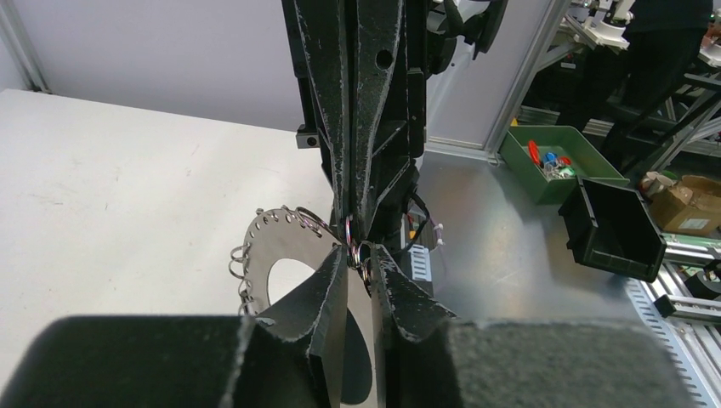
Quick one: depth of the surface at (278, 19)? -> about 673 mm
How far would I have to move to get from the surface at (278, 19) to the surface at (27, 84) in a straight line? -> about 578 mm
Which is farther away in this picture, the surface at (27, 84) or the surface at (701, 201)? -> the surface at (701, 201)
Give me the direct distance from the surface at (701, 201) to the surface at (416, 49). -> about 2482 mm
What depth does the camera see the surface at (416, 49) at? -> about 196 mm
